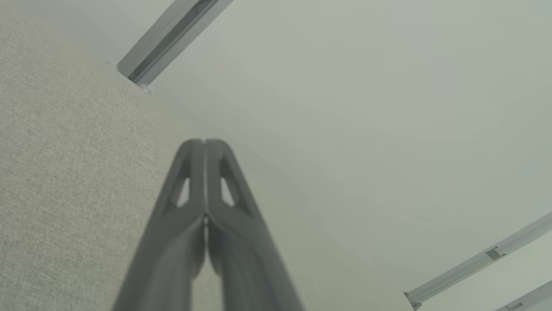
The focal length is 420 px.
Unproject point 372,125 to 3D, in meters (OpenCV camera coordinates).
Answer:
(0.199, -0.067, 0.910)

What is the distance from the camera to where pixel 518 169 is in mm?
1049

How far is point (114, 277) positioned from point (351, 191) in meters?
0.814

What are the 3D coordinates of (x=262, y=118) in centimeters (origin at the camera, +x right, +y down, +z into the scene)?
(-2.8, -7.8, 85.8)

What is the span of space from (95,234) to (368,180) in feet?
2.669

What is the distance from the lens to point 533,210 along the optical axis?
1.139 metres

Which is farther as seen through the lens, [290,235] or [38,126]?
[290,235]

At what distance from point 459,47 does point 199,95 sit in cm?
50.6

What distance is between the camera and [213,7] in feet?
2.308

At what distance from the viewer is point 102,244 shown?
25.4 centimetres

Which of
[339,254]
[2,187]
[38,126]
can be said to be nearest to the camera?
[2,187]

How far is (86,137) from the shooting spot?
0.305 m

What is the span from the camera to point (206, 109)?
0.825 metres

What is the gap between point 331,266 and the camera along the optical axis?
550 millimetres

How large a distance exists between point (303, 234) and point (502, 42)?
58.7cm

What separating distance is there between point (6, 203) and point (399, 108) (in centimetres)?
80.1

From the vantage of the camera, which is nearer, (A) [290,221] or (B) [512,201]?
(A) [290,221]

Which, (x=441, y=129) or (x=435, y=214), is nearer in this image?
(x=441, y=129)

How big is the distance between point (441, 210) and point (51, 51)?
98.2 cm

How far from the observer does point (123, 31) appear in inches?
27.09

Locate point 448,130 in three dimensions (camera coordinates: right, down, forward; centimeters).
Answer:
(36.5, -5.7, 94.9)

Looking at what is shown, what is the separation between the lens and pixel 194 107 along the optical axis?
81.8 centimetres

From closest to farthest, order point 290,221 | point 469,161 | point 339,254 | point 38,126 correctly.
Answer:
point 38,126
point 290,221
point 339,254
point 469,161
